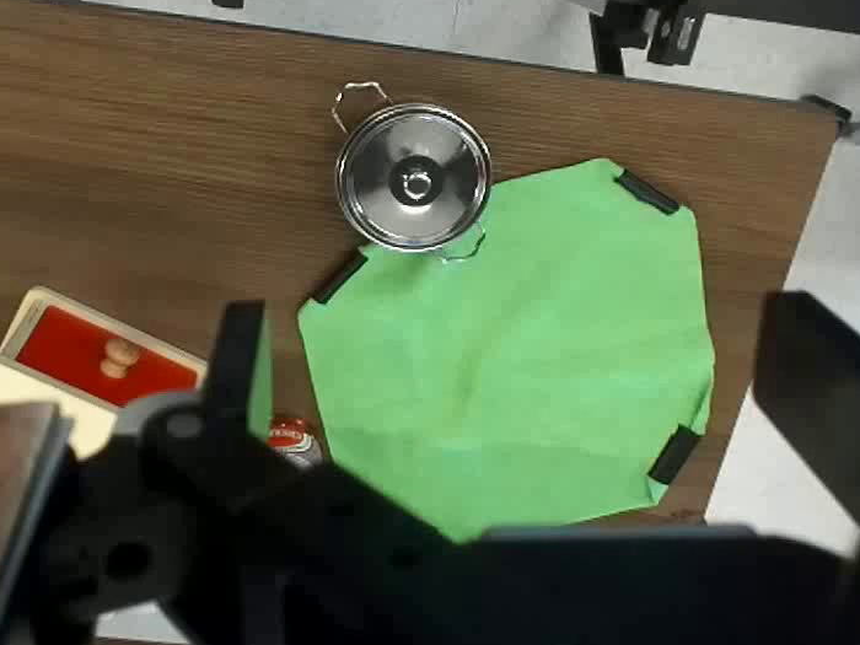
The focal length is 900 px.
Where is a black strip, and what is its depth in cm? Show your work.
Location: (683, 441)
Edge pixels: (657, 480), (690, 430)
Span in the image = sqrt((690 - 657)**2 + (480 - 430)**2) = 60 px
Actual span ~ 4.9 cm
Depth = focal length * actual span / span in the image = 900 * 4.9 / 60 = 73.5 cm
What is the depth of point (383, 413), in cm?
69.2
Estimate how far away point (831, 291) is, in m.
1.459
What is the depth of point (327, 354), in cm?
67.1
